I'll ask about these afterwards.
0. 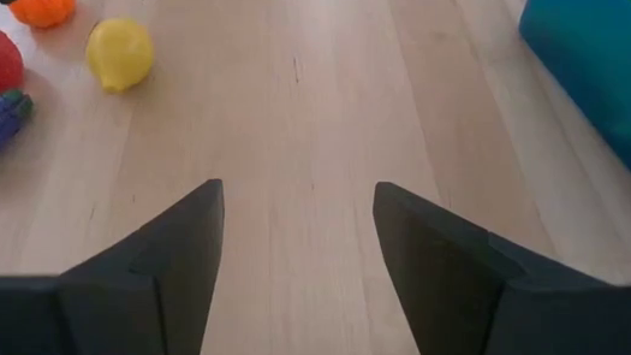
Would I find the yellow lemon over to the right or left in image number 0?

Left.

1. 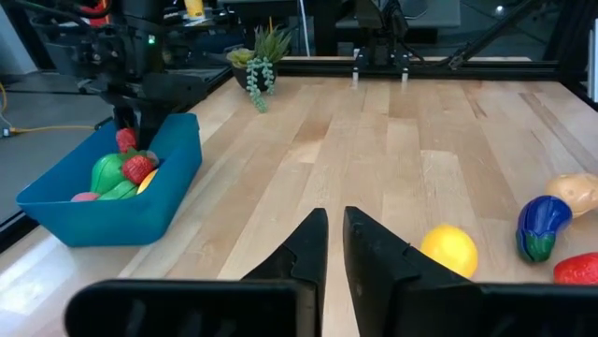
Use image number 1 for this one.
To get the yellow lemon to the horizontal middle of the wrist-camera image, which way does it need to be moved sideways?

Left.

